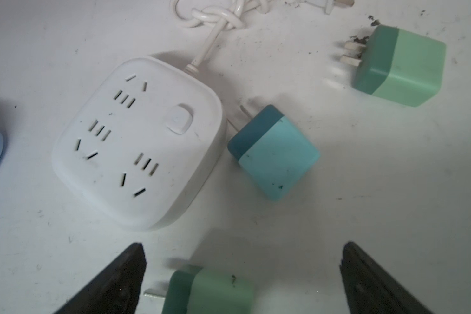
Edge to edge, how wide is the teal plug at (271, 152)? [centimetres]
Approx. 4.4 centimetres.
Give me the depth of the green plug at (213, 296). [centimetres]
Approx. 10.9 centimetres.
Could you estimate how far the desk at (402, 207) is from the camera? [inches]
Approx. 5.3 inches.
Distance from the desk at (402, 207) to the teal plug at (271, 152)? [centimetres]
Approx. 9.1 centimetres.
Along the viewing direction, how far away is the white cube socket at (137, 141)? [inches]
Approx. 5.3 inches.
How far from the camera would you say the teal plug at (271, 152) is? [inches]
Approx. 5.0 inches.
